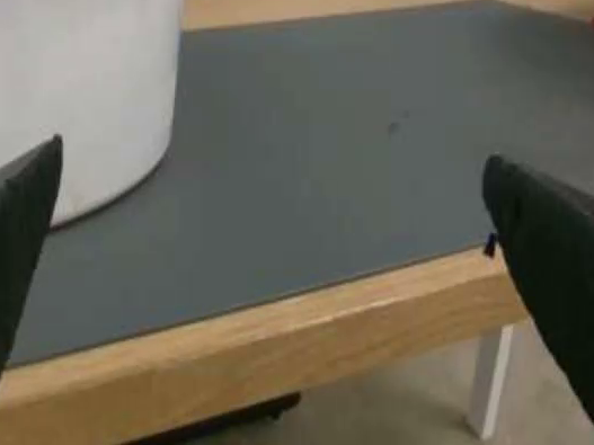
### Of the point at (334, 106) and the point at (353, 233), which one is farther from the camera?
point at (334, 106)

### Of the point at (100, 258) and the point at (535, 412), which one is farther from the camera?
point at (535, 412)

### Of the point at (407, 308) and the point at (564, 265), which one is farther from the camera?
point at (407, 308)

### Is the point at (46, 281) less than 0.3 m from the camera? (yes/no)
yes

